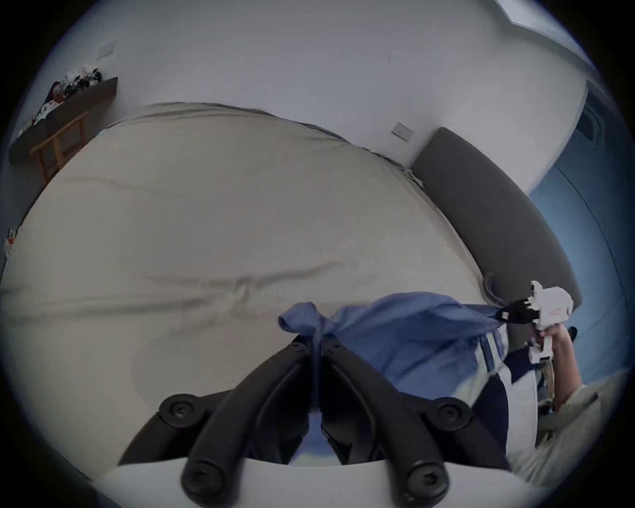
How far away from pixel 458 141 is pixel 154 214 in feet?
5.22

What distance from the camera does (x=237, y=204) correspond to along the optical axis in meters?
0.39

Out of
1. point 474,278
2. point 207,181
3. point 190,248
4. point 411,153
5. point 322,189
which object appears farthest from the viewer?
point 411,153

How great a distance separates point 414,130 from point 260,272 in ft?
4.83

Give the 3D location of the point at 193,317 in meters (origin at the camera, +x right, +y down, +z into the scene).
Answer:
(-0.179, 0.090, 0.224)

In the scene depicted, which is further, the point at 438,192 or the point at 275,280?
the point at 438,192

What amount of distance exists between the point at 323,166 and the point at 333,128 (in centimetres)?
61.0

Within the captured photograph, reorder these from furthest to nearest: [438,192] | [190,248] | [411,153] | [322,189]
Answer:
[411,153] → [438,192] → [322,189] → [190,248]

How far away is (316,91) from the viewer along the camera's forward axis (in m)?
0.83

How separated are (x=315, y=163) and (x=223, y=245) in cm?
51.7

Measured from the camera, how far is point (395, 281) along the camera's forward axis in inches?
17.77

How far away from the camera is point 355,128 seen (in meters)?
1.06

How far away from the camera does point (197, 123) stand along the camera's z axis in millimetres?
557

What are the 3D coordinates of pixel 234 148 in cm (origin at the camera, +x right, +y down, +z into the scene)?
(-27.8, -35.7, 52.8)

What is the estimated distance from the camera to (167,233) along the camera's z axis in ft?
0.90

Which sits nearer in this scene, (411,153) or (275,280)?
(275,280)

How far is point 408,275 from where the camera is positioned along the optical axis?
0.49 meters

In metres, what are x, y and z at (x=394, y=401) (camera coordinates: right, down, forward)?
(0.026, 0.050, 0.048)

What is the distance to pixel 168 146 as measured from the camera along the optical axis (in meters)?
0.41

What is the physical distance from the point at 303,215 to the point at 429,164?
1.26 meters

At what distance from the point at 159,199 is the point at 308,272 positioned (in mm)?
365

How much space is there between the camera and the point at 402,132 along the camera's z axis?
3.597 ft
